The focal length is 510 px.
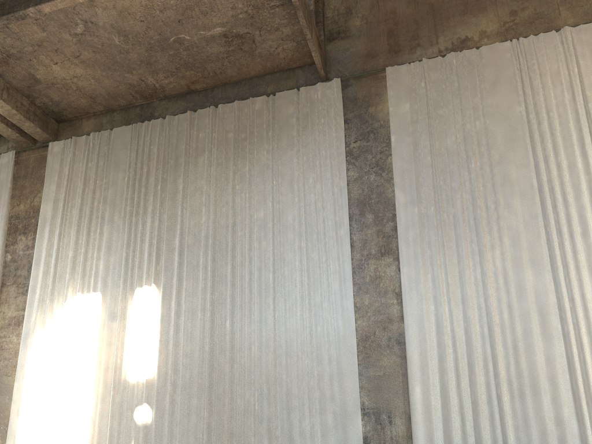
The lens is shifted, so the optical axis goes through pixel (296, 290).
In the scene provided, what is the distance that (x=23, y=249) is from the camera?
12607 mm

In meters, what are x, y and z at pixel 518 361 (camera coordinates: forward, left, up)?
(8.45, -3.70, -1.17)

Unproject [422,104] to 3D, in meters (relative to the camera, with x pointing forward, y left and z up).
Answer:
(10.27, -2.55, 3.75)

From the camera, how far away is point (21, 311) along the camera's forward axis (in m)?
12.1

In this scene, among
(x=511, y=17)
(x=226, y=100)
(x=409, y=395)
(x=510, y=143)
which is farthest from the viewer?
(x=226, y=100)

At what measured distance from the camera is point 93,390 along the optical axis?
35.1 feet

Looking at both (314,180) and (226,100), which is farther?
(226,100)

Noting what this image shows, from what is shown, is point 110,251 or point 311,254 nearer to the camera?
point 311,254

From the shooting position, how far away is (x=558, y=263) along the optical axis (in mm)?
8636

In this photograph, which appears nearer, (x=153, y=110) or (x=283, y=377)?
(x=283, y=377)

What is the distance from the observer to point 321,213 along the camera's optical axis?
404 inches

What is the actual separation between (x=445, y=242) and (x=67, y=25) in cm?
874

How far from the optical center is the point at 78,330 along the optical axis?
11256 millimetres

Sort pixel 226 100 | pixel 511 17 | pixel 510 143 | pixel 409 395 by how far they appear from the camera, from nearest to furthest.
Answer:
1. pixel 409 395
2. pixel 510 143
3. pixel 511 17
4. pixel 226 100

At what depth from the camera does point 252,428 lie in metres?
9.49

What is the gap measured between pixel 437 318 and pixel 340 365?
195 cm

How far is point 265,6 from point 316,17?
82.4 inches

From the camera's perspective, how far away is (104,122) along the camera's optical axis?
12983 mm

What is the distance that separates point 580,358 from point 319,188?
5.66 meters

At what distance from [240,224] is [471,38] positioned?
6.17 meters

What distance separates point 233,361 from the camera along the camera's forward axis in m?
9.99

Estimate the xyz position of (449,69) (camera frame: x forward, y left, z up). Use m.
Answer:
(10.33, -3.12, 4.50)

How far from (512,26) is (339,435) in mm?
8835
